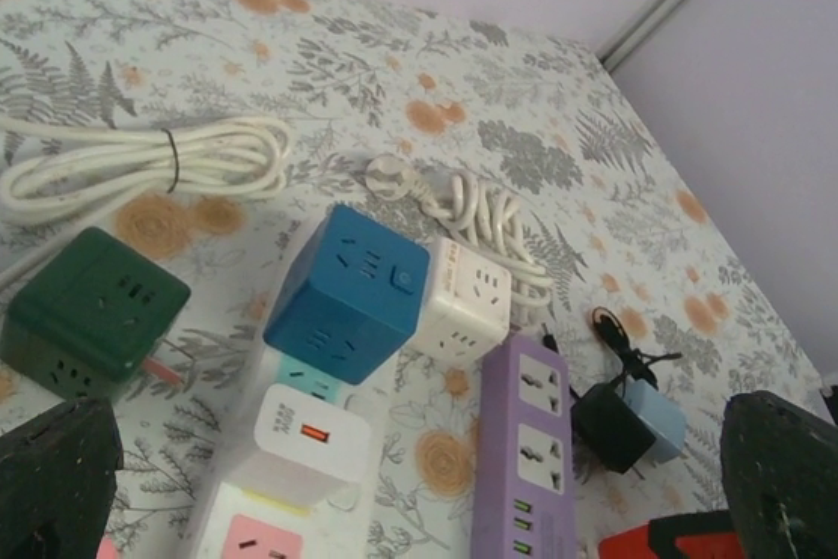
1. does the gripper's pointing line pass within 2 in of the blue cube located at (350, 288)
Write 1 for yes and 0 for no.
0
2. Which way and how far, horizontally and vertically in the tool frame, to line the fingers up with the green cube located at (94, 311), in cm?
13.5 cm left, 8.9 cm down.
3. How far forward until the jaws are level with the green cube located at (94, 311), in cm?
15.5 cm.
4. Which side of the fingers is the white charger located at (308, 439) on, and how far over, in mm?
42 mm left.
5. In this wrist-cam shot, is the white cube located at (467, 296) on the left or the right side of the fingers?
Right.
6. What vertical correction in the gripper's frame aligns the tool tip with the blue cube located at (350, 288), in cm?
9.9 cm down.
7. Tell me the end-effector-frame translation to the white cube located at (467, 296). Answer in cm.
3.3 cm right, 15.0 cm down, 26.0 cm forward.
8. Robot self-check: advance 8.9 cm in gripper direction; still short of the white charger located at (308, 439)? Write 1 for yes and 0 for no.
1
